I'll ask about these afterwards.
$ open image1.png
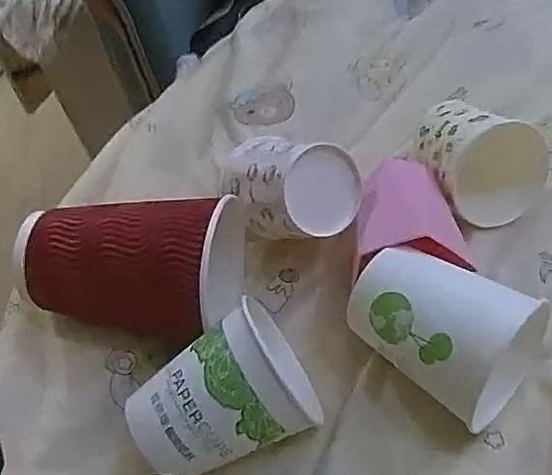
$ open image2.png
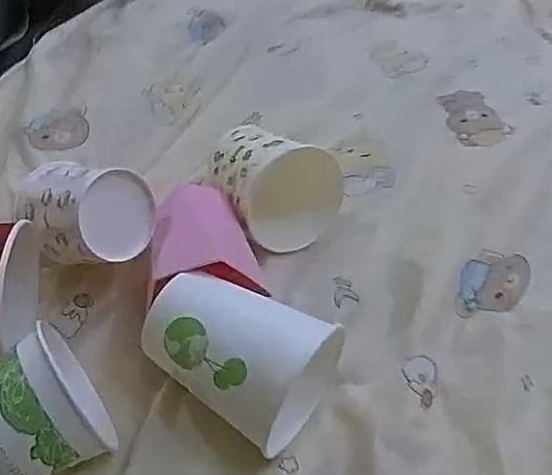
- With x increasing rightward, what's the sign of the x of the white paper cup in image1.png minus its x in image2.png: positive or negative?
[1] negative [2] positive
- 2
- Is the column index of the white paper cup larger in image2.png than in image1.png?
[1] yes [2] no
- 2
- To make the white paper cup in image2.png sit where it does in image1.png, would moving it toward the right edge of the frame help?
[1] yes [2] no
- 1
